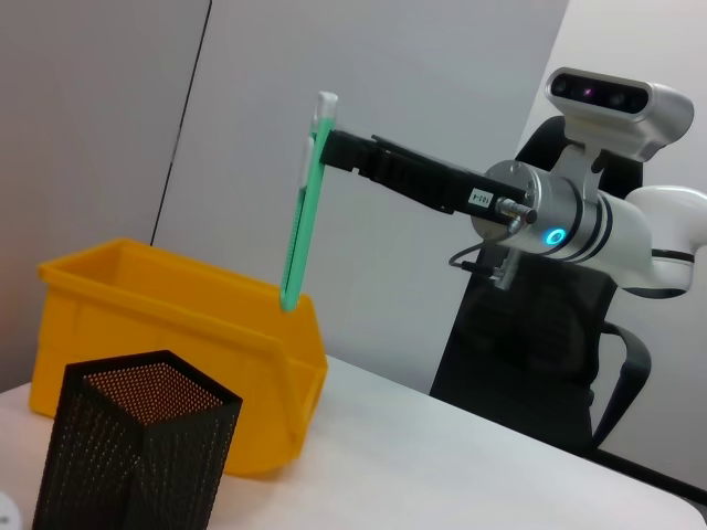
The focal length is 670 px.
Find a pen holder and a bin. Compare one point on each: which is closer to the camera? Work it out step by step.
Pen holder: pixel (144, 430), depth ~ 33.3 cm
Bin: pixel (124, 297), depth ~ 47.4 cm
Depths: 33.3 < 47.4
Closer to the camera: pen holder
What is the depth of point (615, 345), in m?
2.302
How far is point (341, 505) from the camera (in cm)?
51.7
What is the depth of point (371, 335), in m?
0.849
